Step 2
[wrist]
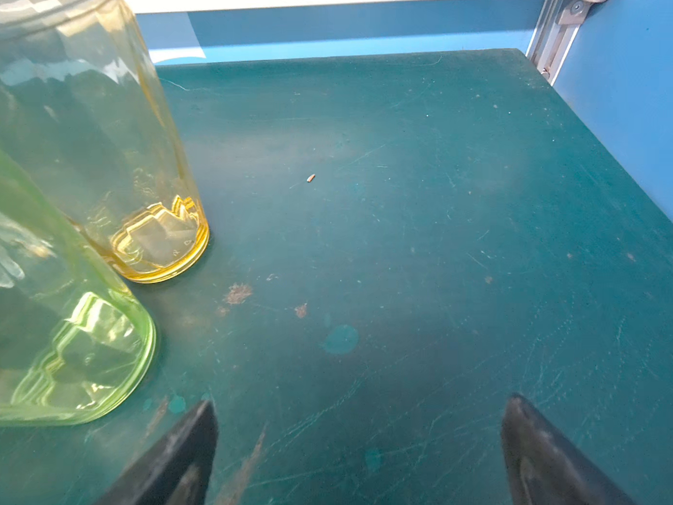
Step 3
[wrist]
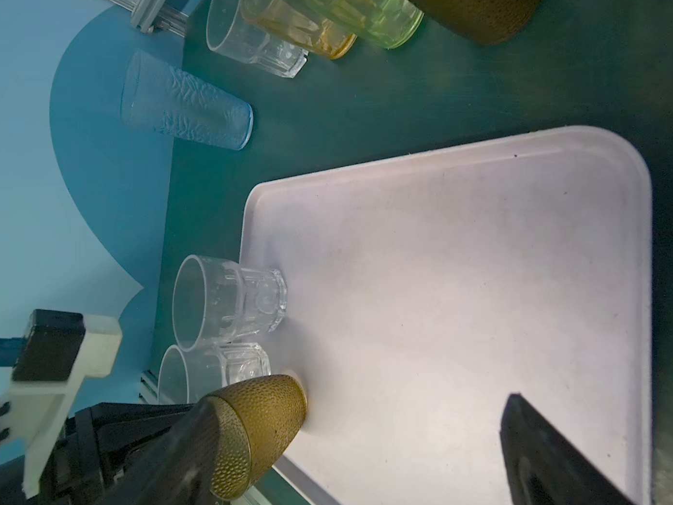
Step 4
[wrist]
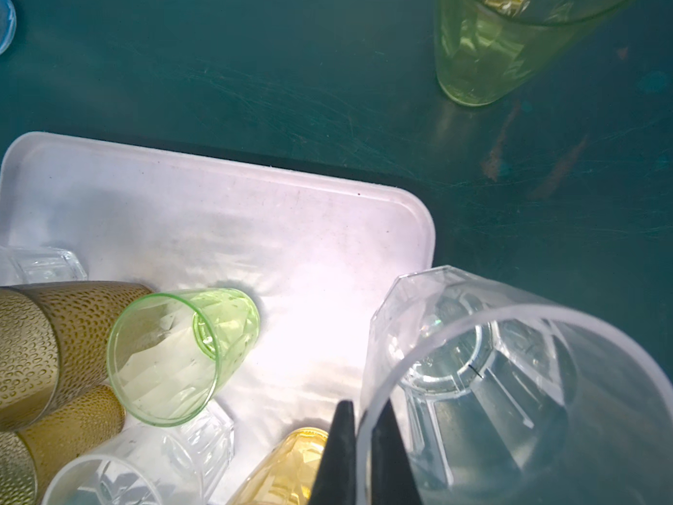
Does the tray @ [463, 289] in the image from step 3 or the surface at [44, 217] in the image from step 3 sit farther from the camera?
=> The surface at [44, 217] in the image from step 3
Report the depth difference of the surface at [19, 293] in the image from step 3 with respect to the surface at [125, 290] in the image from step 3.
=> -9.2 centimeters
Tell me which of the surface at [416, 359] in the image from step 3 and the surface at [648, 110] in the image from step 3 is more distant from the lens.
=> The surface at [416, 359] in the image from step 3
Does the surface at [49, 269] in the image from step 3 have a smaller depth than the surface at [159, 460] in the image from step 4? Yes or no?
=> No
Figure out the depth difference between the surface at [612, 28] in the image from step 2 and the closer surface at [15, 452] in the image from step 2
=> 12.9 centimeters
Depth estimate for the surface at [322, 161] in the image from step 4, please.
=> 25.9 centimeters
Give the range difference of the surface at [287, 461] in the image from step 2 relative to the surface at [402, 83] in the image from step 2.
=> -17.6 centimeters
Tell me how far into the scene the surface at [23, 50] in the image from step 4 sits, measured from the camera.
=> 31.0 centimeters
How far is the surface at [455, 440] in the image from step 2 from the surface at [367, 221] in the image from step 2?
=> 13.0 centimeters
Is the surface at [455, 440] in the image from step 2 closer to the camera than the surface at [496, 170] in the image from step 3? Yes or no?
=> Yes
